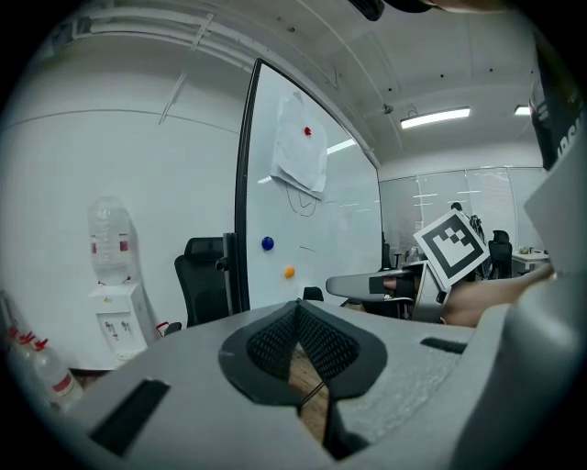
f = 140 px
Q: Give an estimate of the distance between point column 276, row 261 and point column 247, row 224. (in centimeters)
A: 10.9 cm
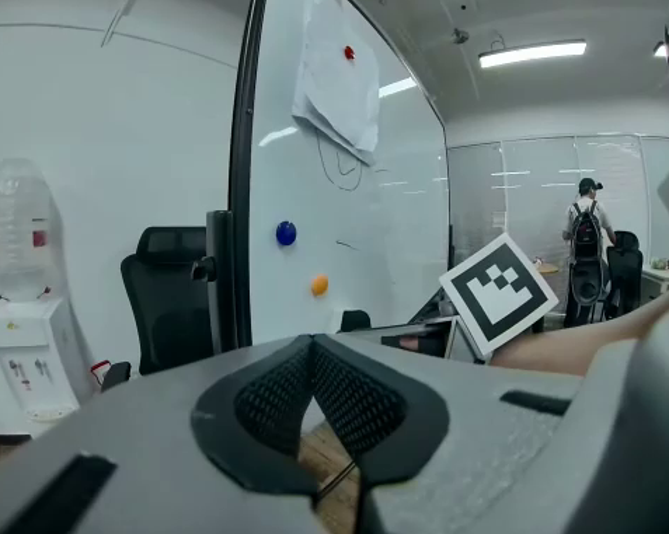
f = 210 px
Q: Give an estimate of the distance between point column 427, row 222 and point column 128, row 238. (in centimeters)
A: 126.3 cm
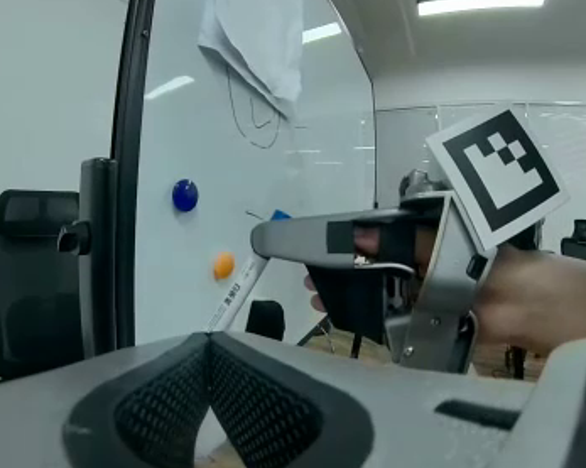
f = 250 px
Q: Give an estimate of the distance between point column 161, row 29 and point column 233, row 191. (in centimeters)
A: 18.4 cm
